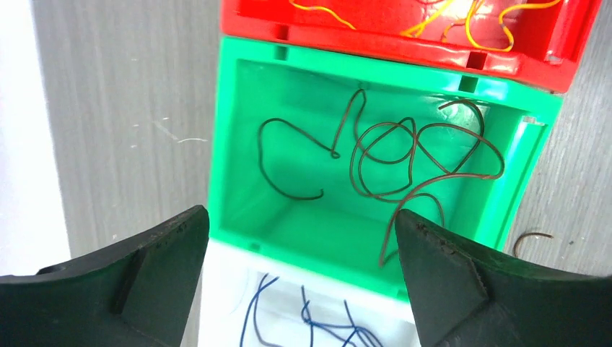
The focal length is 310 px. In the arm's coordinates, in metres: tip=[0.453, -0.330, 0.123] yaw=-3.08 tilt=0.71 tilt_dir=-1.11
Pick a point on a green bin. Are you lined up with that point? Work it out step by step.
Green bin: at (291, 83)
Going straight down, the gripper lands at: (342, 171)
Error right in the picture ≈ -0.037 m
Error up in the picture ≈ 0.064 m
Picture right, in the arm's axes = (cos(yaw), sin(yaw)) = (cos(-3.08), sin(-3.08)) = (-0.998, -0.062)
Picture up, in the arm's axes = (-sin(yaw), cos(yaw)) = (0.062, -0.998)
Move = error right × picture right + error up × picture up = -0.037 × (-0.998, -0.062) + 0.064 × (0.062, -0.998) = (0.041, -0.062) m
Goal = tip + move = (0.453, -0.330) + (0.041, -0.062) = (0.494, -0.392) m
Length of the move = √(0.041² + (-0.062)²) = 0.074 m
Lined up (within 0.02 m)? 0.074 ≥ 0.02, so no
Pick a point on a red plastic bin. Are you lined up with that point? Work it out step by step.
Red plastic bin: at (551, 30)
Going straight down, the gripper lands at: (342, 171)
Error right in the picture ≈ 0.109 m
Error up in the picture ≈ 0.085 m
Picture right, in the arm's axes = (cos(yaw), sin(yaw)) = (cos(-3.08), sin(-3.08)) = (-0.998, -0.062)
Picture up, in the arm's axes = (-sin(yaw), cos(yaw)) = (0.062, -0.998)
Move = error right × picture right + error up × picture up = 0.109 × (-0.998, -0.062) + 0.085 × (0.062, -0.998) = (-0.104, -0.092) m
Goal = tip + move = (0.453, -0.330) + (-0.104, -0.092) = (0.349, -0.422) m
Length of the move = √((-0.104)² + (-0.092)²) = 0.139 m
Lined up (within 0.02 m)? 0.139 ≥ 0.02, so no
